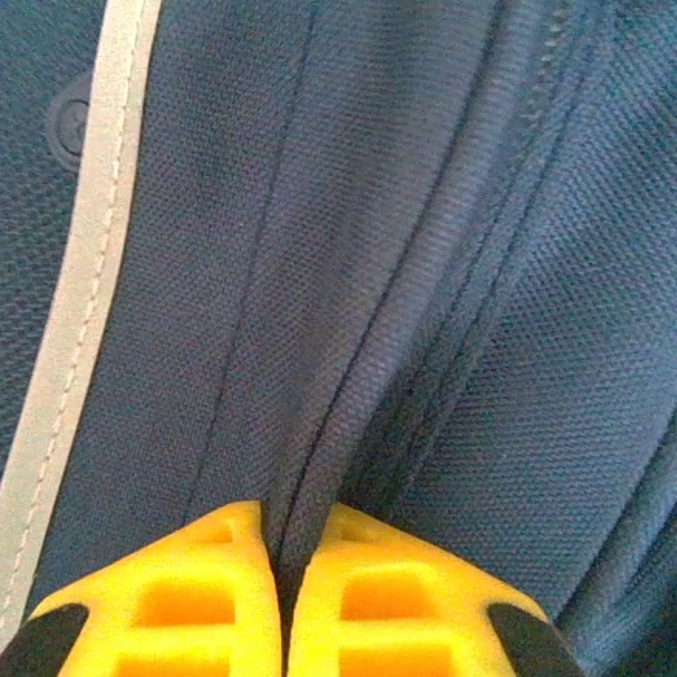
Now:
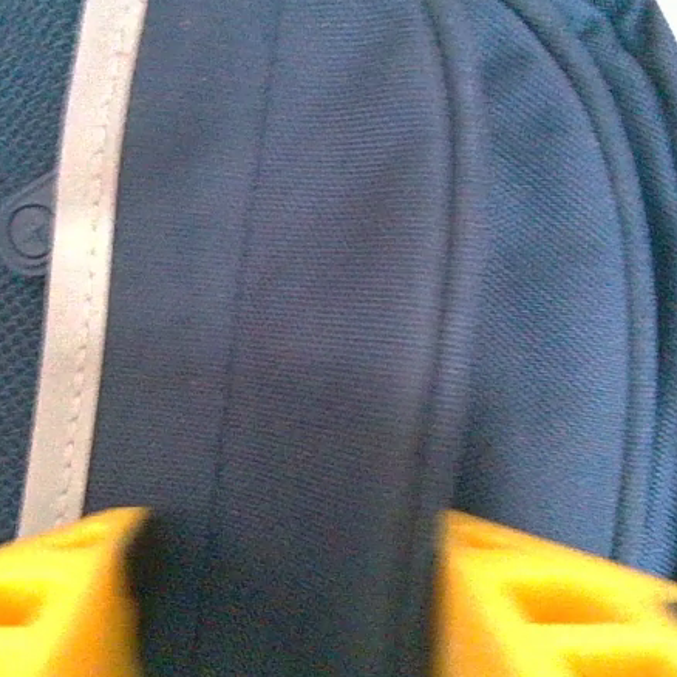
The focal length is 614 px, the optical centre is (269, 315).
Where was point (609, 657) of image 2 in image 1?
on the gripper
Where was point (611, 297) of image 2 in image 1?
out of view
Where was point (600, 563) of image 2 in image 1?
on the gripper
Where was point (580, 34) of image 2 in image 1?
out of view
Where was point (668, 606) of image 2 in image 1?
on the gripper
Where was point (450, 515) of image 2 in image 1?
on the gripper
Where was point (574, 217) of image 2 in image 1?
out of view
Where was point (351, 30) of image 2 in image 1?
out of view
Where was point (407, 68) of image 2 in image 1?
out of view
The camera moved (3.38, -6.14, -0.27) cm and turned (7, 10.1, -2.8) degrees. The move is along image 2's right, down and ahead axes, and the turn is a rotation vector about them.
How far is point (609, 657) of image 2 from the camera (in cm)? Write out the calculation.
Same point in image 1: it moves with the camera, so can't triangulate
Depth by eye ≈ 5.9 cm
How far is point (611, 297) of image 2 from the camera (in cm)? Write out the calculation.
Same point in image 1: out of view, so can't triangulate
Depth by eye ≈ 10.2 cm
